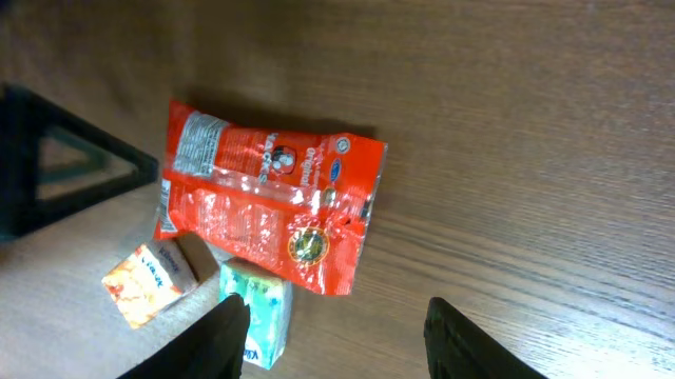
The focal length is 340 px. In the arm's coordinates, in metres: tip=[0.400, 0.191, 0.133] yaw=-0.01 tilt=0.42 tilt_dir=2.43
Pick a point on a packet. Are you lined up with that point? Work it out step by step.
Packet: pixel (151, 279)
Spot straight below the gripper: (403, 208)
Error right in the picture ≈ -0.199 m
Error up in the picture ≈ -0.072 m
Picture right, in the arm's axes = (cos(yaw), sin(yaw)) = (cos(-0.01), sin(-0.01)) = (1.000, -0.010)
Picture up, in the arm's axes = (-sin(yaw), cos(yaw)) = (0.010, 1.000)
Move = error right × picture right + error up × picture up = -0.199 × (1.000, -0.010) + (-0.072) × (0.010, 1.000) = (-0.200, -0.070) m
New position = tip + move = (0.400, 0.191) + (-0.200, -0.070) = (0.200, 0.121) m
Distance to move = √((-0.200)² + (-0.070)²) = 0.212 m
Lined up (within 0.02 m)? 0.212 ≥ 0.02, so no
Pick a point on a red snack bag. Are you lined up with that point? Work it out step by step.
Red snack bag: pixel (268, 191)
Spot straight below the gripper: (403, 208)
Error right in the picture ≈ -0.082 m
Error up in the picture ≈ 0.011 m
Picture right, in the arm's axes = (cos(yaw), sin(yaw)) = (cos(-0.01), sin(-0.01)) = (1.000, -0.010)
Picture up, in the arm's axes = (-sin(yaw), cos(yaw)) = (0.010, 1.000)
Move = error right × picture right + error up × picture up = -0.082 × (1.000, -0.010) + 0.011 × (0.010, 1.000) = (-0.082, 0.012) m
New position = tip + move = (0.400, 0.191) + (-0.082, 0.012) = (0.318, 0.203) m
Distance to move = √((-0.082)² + 0.012²) = 0.083 m
Lined up (within 0.02 m)? 0.083 ≥ 0.02, so no
